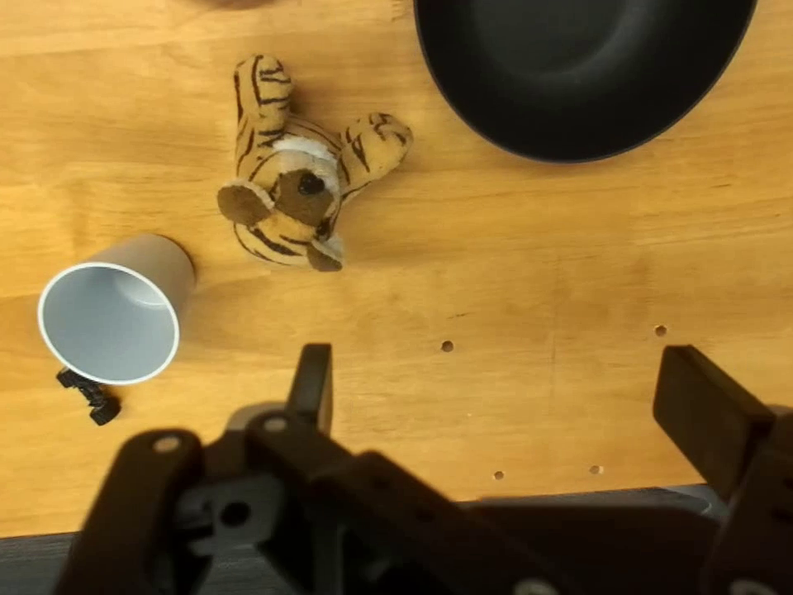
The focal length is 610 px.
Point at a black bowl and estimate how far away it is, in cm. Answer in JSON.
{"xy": [569, 75], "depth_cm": 36.8}
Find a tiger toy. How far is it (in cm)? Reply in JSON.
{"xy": [308, 168], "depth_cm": 28.6}
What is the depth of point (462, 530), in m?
0.080
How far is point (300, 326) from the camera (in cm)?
44.1
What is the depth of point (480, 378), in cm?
46.2
